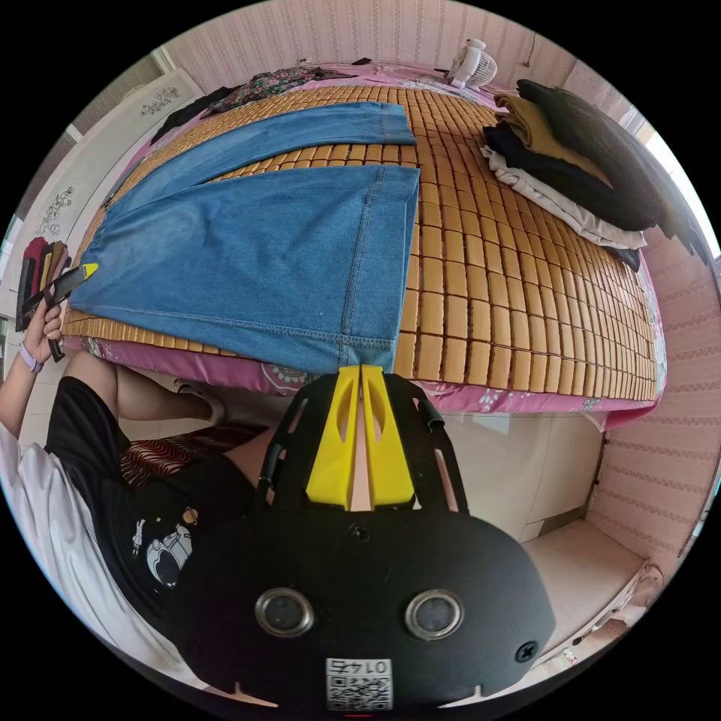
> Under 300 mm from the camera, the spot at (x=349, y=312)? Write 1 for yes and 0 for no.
1
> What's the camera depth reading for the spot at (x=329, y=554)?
The camera depth at the spot at (x=329, y=554) is 38 mm.
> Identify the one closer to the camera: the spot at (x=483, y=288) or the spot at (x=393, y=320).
The spot at (x=483, y=288) and the spot at (x=393, y=320) differ in depth, and the closer of them is the spot at (x=393, y=320).
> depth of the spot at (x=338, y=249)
The spot at (x=338, y=249) is at a depth of 165 mm.
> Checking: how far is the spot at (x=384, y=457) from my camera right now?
Seen from the camera, the spot at (x=384, y=457) lies at a depth of 69 mm.
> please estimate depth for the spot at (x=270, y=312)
Measured from the camera, the spot at (x=270, y=312) is 167 mm away.
